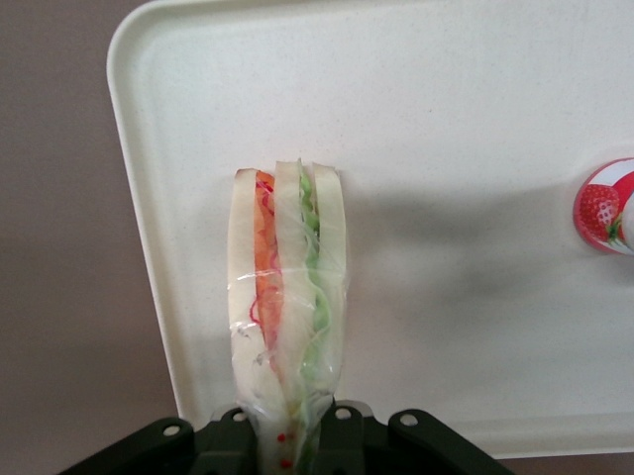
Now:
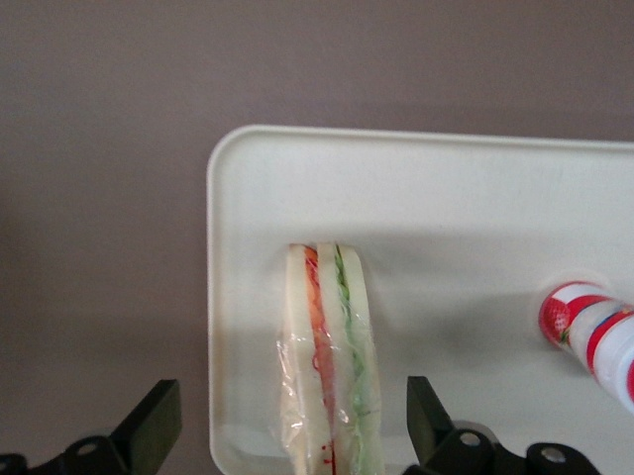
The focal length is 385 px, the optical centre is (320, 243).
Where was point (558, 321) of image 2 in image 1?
[602, 211]
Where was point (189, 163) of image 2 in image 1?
[87, 76]
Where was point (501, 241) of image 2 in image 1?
[514, 119]
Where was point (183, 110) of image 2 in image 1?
out of view
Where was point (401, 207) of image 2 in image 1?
[374, 91]
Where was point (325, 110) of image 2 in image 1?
out of view
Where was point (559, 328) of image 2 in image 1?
[604, 220]
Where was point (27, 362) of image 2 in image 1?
out of view
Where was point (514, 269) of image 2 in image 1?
[535, 155]
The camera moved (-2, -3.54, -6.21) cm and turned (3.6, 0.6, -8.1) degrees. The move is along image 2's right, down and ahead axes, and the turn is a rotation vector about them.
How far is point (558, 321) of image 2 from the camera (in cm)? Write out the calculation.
Match in image 1: (602, 211)
Lens distortion: small
Corrected for the turn = (602, 211) rotated by (-3.6, -0.6, 8.1) degrees = (596, 275)
Disparity in y = 275 − 321 = -46 px
Pixels from centre = 275 − 243 = 32 px
Depth = (focal length × move down − pixels from centre × move ahead) ÷ disparity = (385 × (-3.54) − 32 × (-6.21)) ÷ (-46) = (-1362.9 − (-198.72)) ÷ (-46) = -1164.18 ÷ (-46) = 25.3 cm
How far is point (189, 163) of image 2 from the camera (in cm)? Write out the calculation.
Match in image 1: (87, 76)
Lens distortion: small
Corrected for the turn = (87, 76) rotated by (-3.6, -0.6, 8.1) degrees = (112, 73)
Disparity in y = 73 − 163 = -90 px
Pixels from centre = 73 − 243 = -170 px
Depth = (focal length × move down − pixels from centre × move ahead) ÷ disparity = (385 × (-3.54) − (-170) × (-6.21)) ÷ (-90) = (-1362.9 − 1055.7) ÷ (-90) = -2418.6 ÷ (-90) = 26.9 cm
